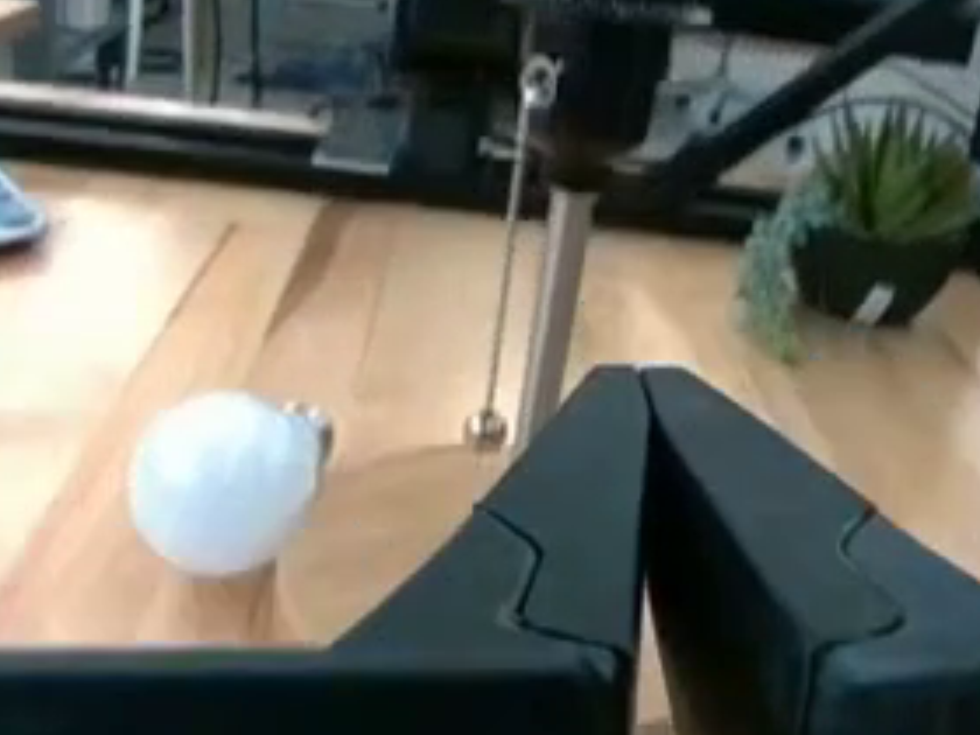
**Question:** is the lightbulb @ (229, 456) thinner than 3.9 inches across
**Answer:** Yes

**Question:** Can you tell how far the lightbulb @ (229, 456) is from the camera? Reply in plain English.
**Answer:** Estimated at 14 inches.

